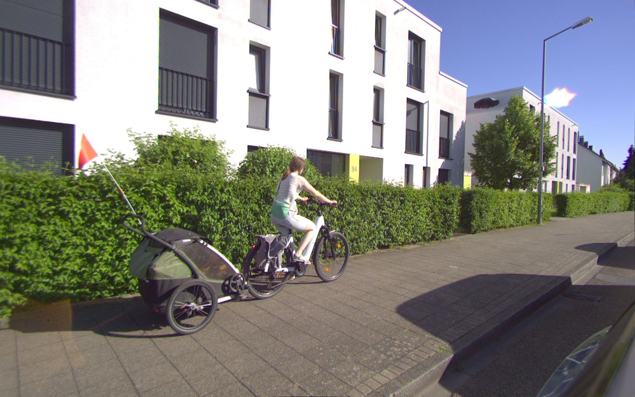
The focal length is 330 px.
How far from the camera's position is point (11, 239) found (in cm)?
341

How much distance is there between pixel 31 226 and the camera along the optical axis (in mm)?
3489

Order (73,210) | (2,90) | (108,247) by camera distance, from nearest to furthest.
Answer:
(73,210) → (108,247) → (2,90)

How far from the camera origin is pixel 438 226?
29.8ft

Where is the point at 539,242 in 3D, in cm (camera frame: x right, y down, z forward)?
(633, 130, 919)

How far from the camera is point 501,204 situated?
1230 centimetres

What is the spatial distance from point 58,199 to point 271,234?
2.36 meters

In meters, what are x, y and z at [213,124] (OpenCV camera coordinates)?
(-2.60, -1.76, 8.58)

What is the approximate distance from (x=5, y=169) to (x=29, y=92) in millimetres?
3756

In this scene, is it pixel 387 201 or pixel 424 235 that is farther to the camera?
pixel 424 235

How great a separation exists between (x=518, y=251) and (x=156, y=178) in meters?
7.77

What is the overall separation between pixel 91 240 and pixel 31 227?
22.1 inches

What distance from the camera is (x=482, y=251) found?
751 centimetres

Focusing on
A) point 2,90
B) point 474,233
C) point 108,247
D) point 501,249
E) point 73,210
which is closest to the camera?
point 73,210

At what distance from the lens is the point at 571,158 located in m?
34.9

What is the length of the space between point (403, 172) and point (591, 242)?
6.69m

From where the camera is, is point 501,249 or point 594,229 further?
point 594,229

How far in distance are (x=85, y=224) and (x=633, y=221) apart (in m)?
23.6

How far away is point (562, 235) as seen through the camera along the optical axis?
11.0m

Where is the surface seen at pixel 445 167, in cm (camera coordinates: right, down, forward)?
(685, -137, 1699)

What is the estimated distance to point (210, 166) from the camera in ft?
18.9

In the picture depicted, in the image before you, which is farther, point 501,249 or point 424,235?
point 424,235

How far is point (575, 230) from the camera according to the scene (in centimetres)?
1255
